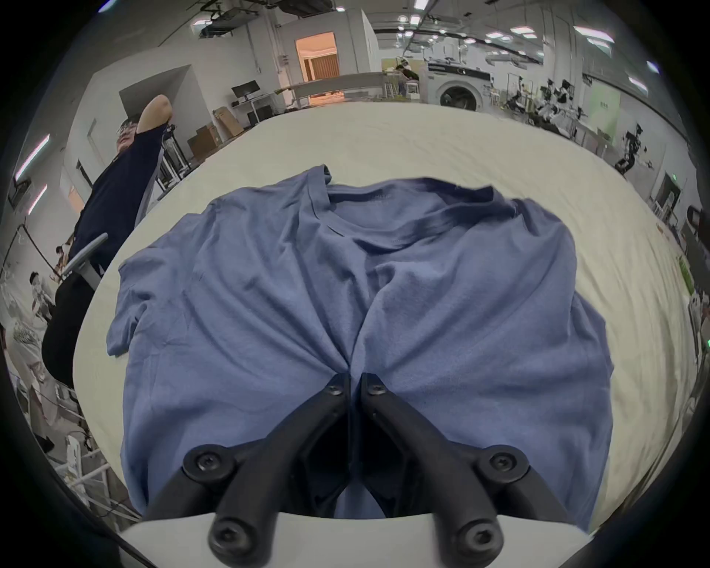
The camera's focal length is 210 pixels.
(1) quick check: the point at (348, 137) or the point at (390, 254) closer to cam?
Solution: point at (390, 254)
(2) Report the depth value at the point at (193, 203). [mm] Number only.
Solution: 298
(3) Measure the point at (348, 137) to the point at (265, 138), straight line. [mm] Number only.
Solution: 296
